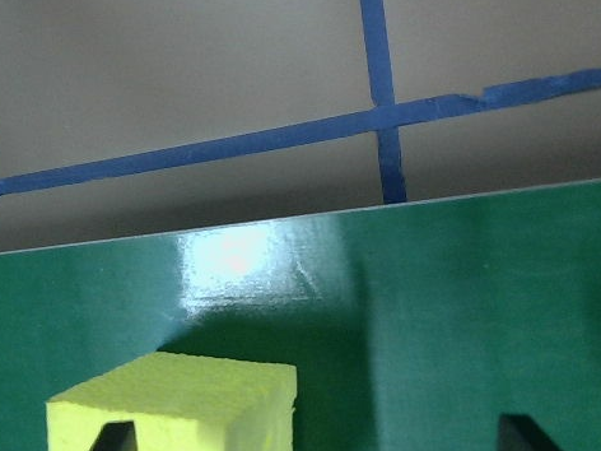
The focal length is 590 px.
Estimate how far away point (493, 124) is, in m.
0.247
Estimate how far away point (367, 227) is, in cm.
19.9
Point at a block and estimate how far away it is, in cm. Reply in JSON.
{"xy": [177, 441], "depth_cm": 16.6}
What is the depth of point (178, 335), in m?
0.227
